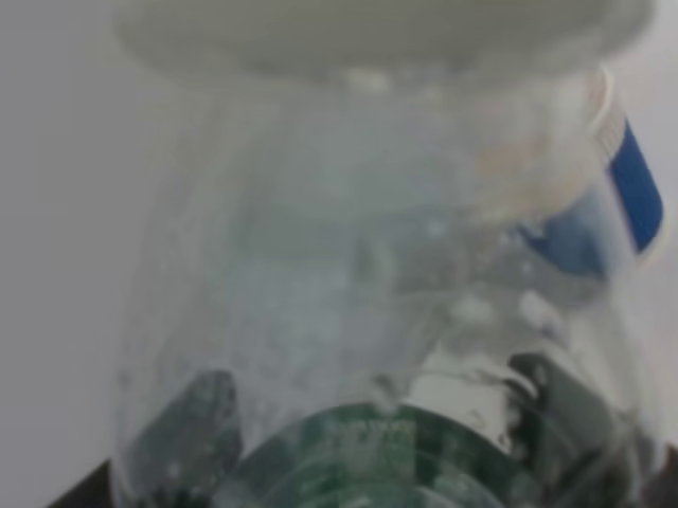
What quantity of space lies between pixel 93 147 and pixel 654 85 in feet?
0.843

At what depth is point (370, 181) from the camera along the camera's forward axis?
319 mm

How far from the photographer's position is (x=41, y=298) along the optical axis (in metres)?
0.282

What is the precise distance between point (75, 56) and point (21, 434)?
168 mm

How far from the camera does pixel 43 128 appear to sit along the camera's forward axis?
0.950 feet

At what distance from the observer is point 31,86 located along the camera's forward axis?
0.950 ft

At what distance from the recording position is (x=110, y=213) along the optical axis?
292 millimetres

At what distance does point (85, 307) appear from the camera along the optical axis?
28.5 cm

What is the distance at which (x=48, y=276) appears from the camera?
28.3 centimetres

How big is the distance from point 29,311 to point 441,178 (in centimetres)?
19.9

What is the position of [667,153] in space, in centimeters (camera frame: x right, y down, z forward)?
(13.9, -4.1, 27.5)

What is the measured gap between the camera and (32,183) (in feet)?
0.938

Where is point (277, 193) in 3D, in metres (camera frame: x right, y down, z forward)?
(-0.030, -0.028, 0.314)

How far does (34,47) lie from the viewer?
290 millimetres

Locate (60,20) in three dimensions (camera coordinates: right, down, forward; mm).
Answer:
(-125, -104, 295)

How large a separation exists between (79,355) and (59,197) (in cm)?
7.0

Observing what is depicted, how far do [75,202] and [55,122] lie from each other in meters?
0.037

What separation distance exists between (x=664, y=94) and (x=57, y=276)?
281 millimetres
